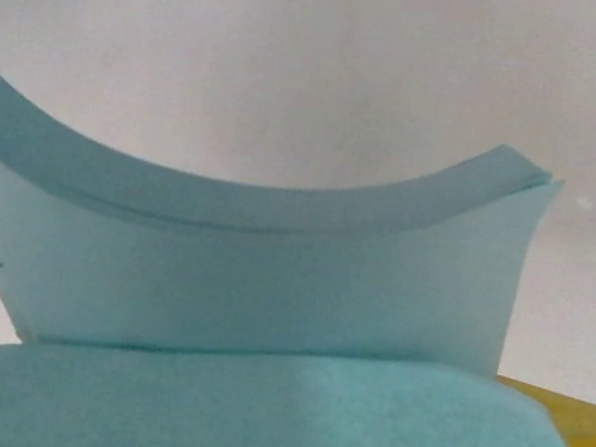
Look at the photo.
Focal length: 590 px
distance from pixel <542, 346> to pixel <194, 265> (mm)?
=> Looks like 93 millimetres.
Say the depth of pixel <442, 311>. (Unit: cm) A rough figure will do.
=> About 7 centimetres.
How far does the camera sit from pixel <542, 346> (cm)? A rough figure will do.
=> It's about 13 centimetres away.
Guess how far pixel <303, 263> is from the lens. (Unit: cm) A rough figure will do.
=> Pixel <303, 263> sits about 7 centimetres away.
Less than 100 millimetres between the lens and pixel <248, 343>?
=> Yes
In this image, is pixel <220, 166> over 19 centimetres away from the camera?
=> No
